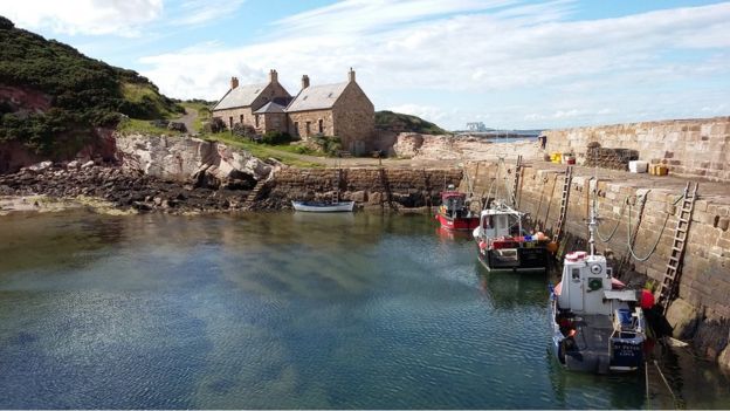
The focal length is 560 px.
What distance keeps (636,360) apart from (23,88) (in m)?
54.4

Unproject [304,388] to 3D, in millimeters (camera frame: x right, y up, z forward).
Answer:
(-1411, -4275, 13180)

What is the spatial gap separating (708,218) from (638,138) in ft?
41.4

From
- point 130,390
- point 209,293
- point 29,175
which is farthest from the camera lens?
point 29,175

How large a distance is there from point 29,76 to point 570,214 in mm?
48953

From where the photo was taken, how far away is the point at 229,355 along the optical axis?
15.0 meters

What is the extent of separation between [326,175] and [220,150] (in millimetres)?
9134

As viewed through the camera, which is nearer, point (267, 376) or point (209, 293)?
point (267, 376)

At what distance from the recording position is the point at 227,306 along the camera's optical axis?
19047 mm

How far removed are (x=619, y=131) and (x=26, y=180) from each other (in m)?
42.5

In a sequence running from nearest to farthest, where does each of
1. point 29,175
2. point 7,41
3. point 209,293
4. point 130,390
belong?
point 130,390
point 209,293
point 29,175
point 7,41

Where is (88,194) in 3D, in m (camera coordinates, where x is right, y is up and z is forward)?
(-20.71, 0.79, 42.12)

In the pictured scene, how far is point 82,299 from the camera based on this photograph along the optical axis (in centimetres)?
2011

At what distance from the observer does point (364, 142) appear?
5025 cm

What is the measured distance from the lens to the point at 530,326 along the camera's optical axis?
16906 millimetres

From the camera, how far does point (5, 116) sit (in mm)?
47062

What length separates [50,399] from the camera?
42.6 feet

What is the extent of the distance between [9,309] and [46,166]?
101ft

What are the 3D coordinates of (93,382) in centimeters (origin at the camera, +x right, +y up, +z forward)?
(-665, -432, 1376)

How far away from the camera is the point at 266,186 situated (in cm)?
4072

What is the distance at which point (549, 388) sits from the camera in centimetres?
1306

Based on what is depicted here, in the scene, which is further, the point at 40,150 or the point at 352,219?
the point at 40,150
